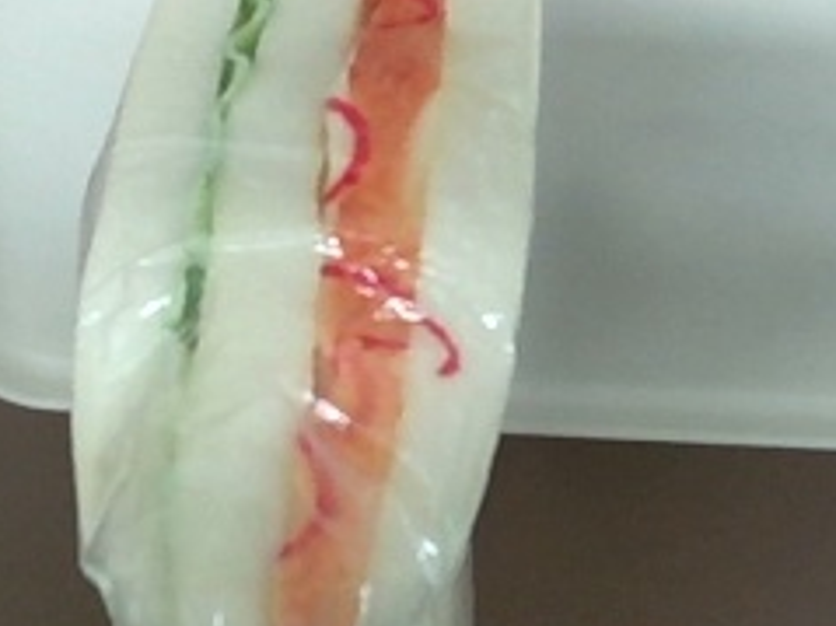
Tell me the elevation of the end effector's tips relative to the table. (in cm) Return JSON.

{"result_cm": 20.1}

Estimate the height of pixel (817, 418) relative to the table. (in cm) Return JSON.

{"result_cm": 0.0}

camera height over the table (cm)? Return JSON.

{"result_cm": 33.7}

